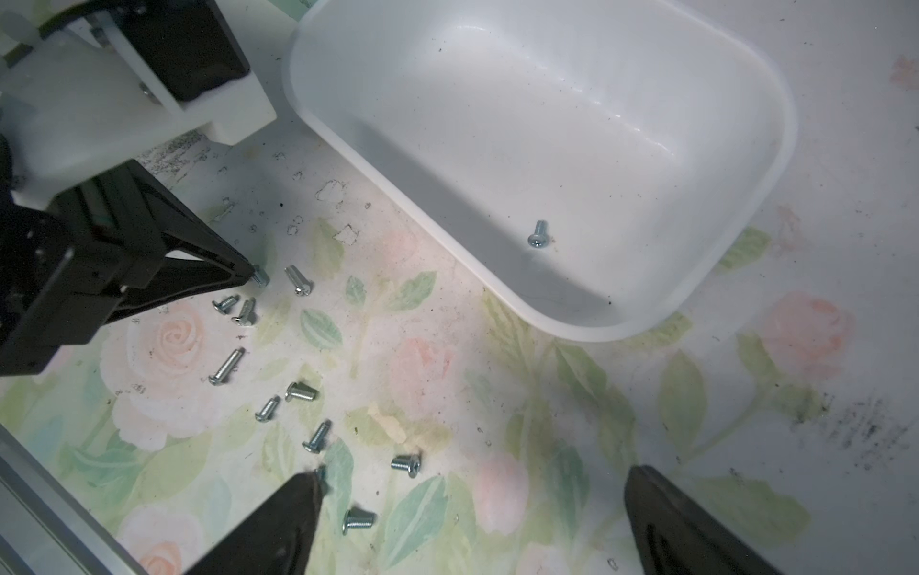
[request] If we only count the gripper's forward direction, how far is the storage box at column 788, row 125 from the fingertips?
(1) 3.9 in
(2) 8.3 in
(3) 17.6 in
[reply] (1)
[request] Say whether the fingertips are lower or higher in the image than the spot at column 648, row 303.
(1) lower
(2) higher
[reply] (1)
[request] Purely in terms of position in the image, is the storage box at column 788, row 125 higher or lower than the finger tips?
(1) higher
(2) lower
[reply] (1)
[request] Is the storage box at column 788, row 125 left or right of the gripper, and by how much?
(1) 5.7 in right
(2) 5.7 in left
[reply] (1)
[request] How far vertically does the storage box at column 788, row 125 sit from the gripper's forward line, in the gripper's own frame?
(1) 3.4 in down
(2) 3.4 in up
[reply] (2)
